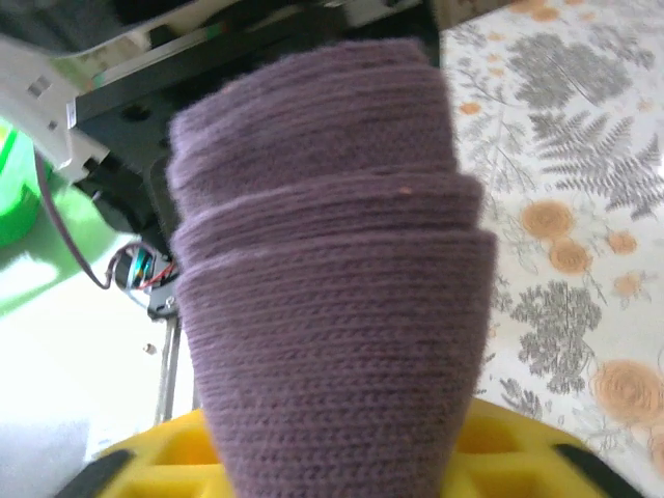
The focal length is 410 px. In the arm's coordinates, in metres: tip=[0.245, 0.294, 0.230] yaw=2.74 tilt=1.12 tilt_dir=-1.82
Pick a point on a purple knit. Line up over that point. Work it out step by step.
Purple knit: pixel (335, 258)
Where the gripper would land: (340, 402)
Offset right in the image ≈ 0.016 m
Offset up in the image ≈ 0.000 m
Image right, in the arm's axes = (cos(yaw), sin(yaw)) = (cos(2.74), sin(2.74)) = (-0.920, 0.391)
Image up, in the arm's axes = (-sin(yaw), cos(yaw)) = (-0.391, -0.920)
Move = offset right × image right + offset up × image up = 0.016 × (-0.920, 0.391) + 0.000 × (-0.391, -0.920) = (-0.015, 0.006) m
Goal = tip + move = (0.245, 0.294) + (-0.015, 0.006) = (0.230, 0.300) m
Length of the move = √((-0.015)² + 0.006²) = 0.016 m
Lined up before the move (within 0.02 m)? 0.016 < 0.02, so yes
